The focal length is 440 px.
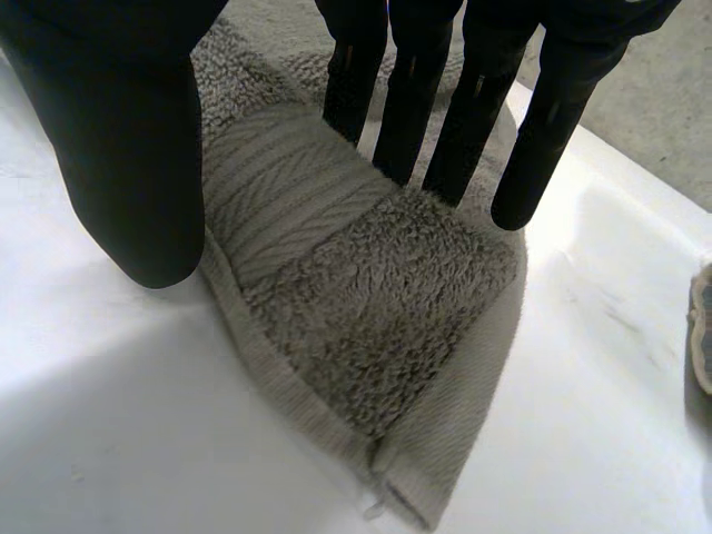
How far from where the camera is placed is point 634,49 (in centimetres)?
45.6
